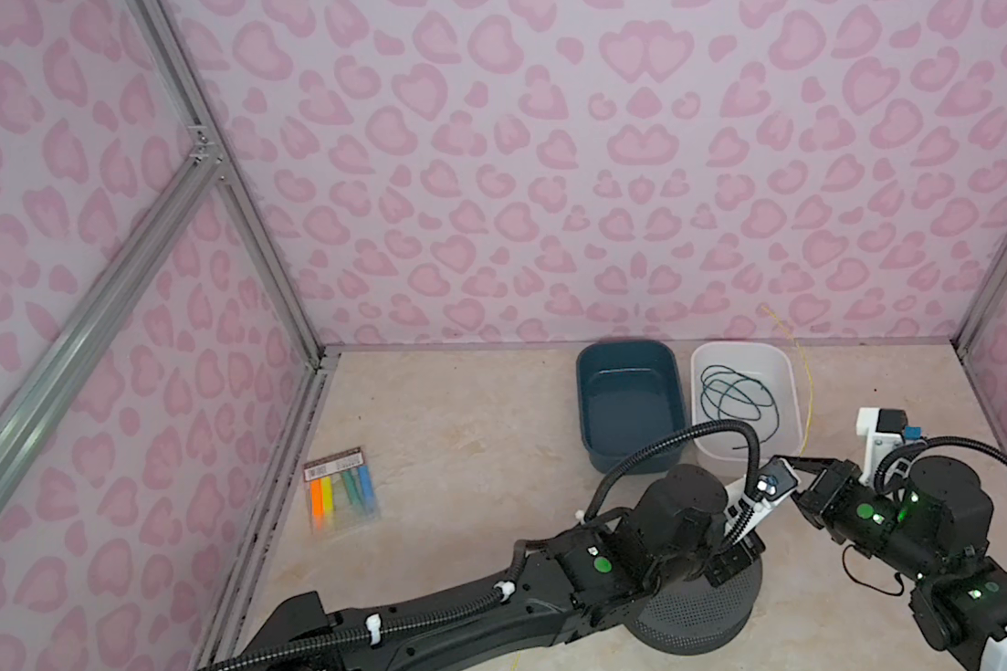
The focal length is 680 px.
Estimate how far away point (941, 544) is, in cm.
59.3
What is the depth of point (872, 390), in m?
1.17
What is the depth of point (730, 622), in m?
0.84
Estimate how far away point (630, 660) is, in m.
0.88
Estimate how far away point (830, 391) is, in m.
1.18
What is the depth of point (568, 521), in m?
1.01
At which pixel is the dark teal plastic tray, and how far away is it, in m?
(634, 391), 1.171 m
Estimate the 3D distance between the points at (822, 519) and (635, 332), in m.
0.64
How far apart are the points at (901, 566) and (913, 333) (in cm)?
74.6
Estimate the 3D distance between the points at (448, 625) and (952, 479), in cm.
43.5
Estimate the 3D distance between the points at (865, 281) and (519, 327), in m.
0.61
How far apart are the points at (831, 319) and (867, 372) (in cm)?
11.4
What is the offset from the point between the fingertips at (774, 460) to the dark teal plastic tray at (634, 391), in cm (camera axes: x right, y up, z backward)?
-14.1, 8.6, -40.1
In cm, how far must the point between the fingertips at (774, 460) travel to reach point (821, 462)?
6.0
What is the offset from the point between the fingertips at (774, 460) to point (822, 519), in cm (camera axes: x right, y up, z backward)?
2.3, -5.1, 9.6
